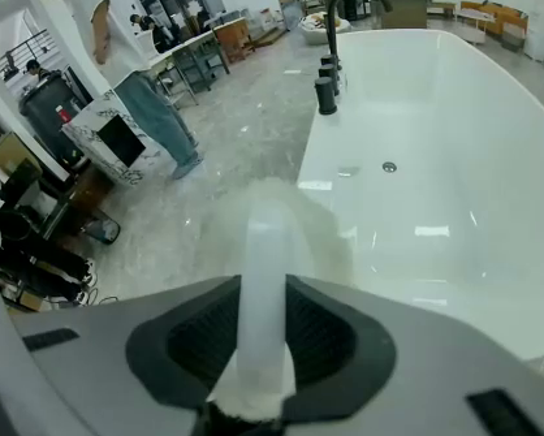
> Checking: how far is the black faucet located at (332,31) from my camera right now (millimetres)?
454
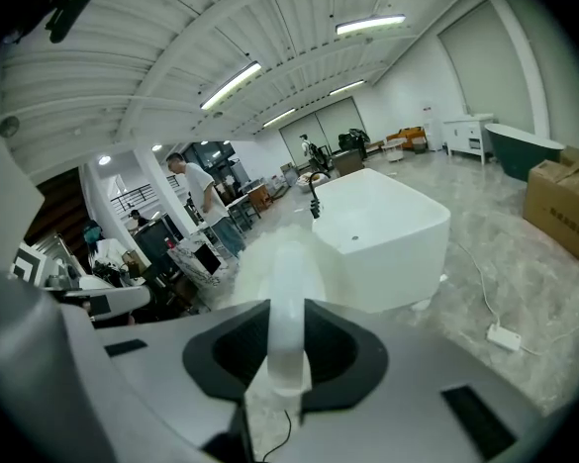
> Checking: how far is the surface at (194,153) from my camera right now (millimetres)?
6931
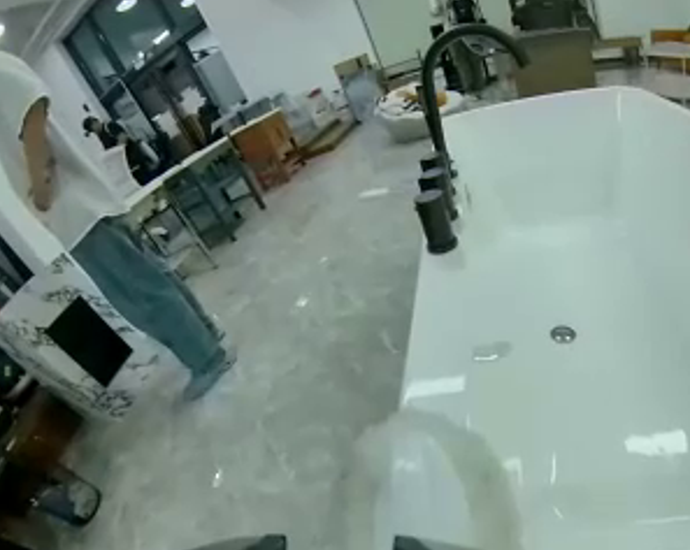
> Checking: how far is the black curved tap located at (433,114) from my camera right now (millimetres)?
709
